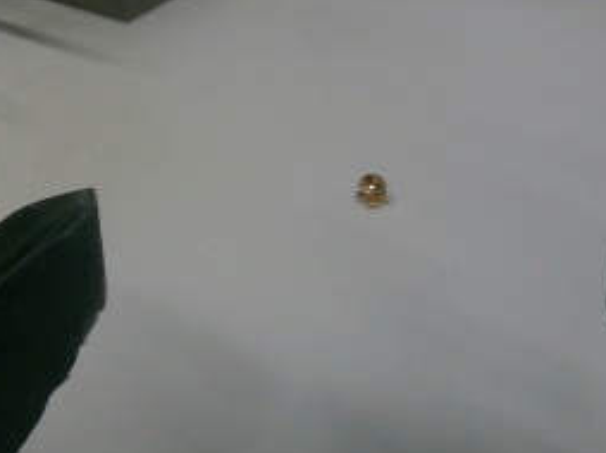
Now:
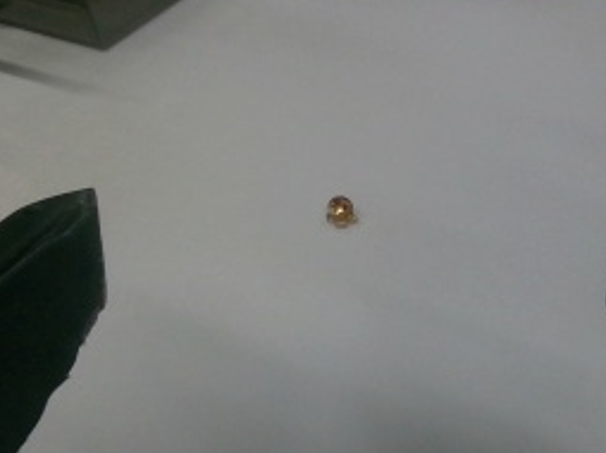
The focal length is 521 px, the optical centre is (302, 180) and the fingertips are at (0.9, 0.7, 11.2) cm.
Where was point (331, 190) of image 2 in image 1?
[360, 168]
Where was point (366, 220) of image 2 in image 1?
[397, 202]
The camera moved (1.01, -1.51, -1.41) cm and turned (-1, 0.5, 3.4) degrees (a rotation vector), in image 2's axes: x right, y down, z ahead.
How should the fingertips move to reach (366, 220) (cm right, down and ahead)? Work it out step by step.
In image 1: (397, 202)
Lens distortion: small
With the camera's turn undone = (397, 202) rotated by (1, -0.5, -3.4) degrees = (393, 187)
Shift in y = 187 - 220 = -33 px
Pixels from centre = 187 - 180 = 7 px
Depth = (focal length * move down - pixels from centre * move ahead) / shift = (521 * (-1.51) - 7 * (-1.41)) / (-33) = (-786.71 - (-9.87)) / (-33) = -776.84 / (-33) = 23.5 cm
Right of the camera = (x - centre x) * depth / focal length = (366 - 302) * 23.5 / 521 = 2.9 cm
Down from the camera = (y - centre y) * depth / focal length = (220 - 180) * 23.5 / 521 = 1.8 cm
Offset = (right, down, depth) - fingertips = (2.9, 1.8, 23.5) - (0.9, 0.7, 11.2) = (2.0, 1.1, 12.3) cm
Would closing now pinch that exact spot? no
